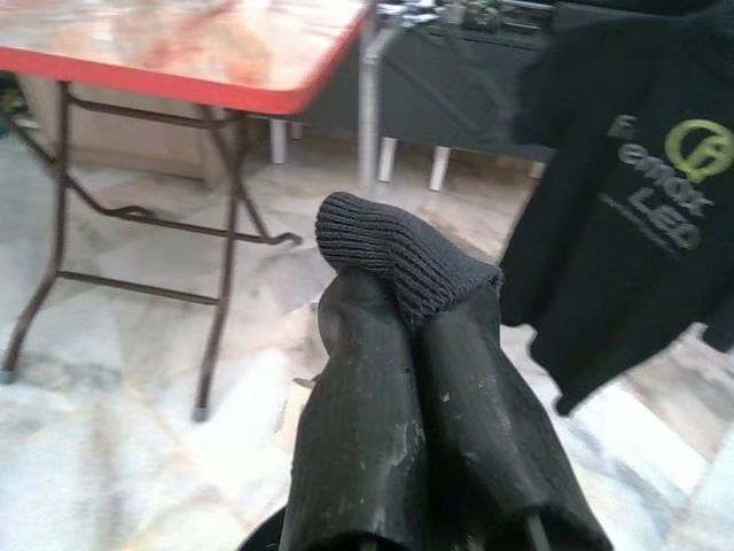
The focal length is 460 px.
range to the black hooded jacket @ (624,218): 61 centimeters
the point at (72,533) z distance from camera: 74 centimeters
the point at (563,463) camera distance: 7 centimeters
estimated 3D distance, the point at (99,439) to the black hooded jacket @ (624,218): 96 centimeters
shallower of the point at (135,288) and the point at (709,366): the point at (135,288)
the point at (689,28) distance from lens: 50 centimeters
